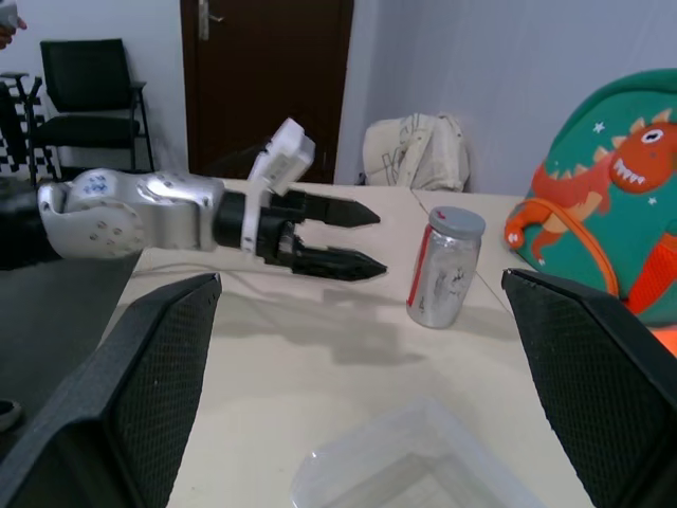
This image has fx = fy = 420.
Distance from the point at x=640, y=47 to the point at x=224, y=240?
A: 31.3 inches
B: 47.8 inches
Answer:
A
In this picture, how far from the camera is the point at x=513, y=219?
A: 22.6 inches
B: 38.3 inches
C: 64.7 inches
D: 109.5 inches
Answer:
A
Work out whether the point at x=281, y=383 or the point at x=434, y=256 is the more distant one.
A: the point at x=434, y=256
B: the point at x=281, y=383
Answer:
A
